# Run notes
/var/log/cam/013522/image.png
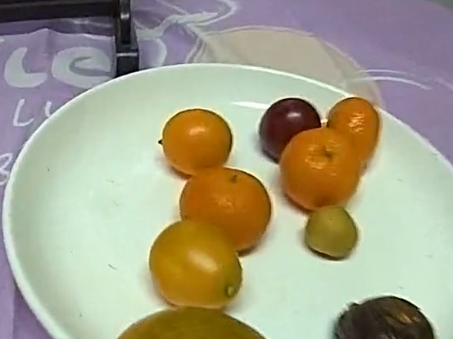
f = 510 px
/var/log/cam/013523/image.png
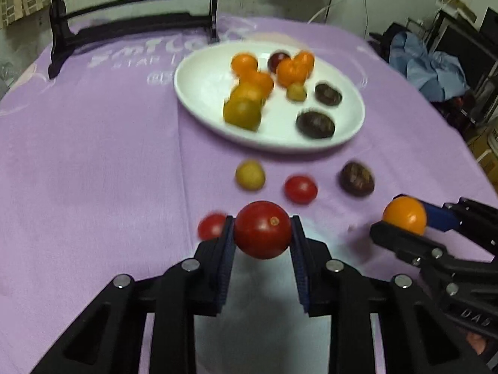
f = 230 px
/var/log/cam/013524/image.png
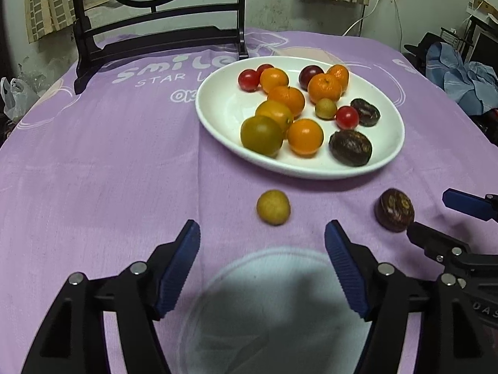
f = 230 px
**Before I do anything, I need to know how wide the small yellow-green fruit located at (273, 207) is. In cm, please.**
2.7

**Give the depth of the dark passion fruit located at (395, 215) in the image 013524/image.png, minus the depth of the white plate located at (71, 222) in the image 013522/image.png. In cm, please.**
-7.8

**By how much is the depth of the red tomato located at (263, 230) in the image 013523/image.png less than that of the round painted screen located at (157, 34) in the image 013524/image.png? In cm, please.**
27.8

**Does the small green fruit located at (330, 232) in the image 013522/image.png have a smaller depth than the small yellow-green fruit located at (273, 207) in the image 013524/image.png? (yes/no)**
No.

